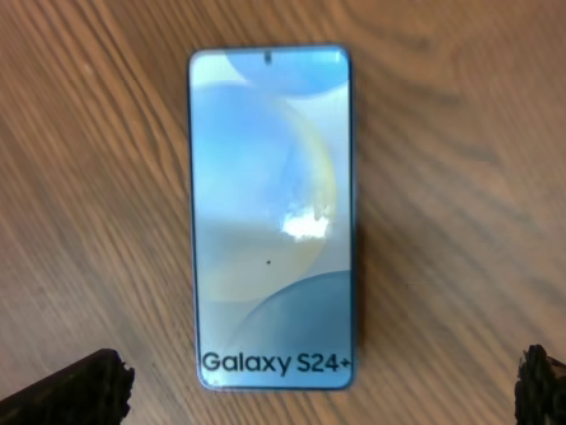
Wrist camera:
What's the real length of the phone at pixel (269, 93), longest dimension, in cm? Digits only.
15.6
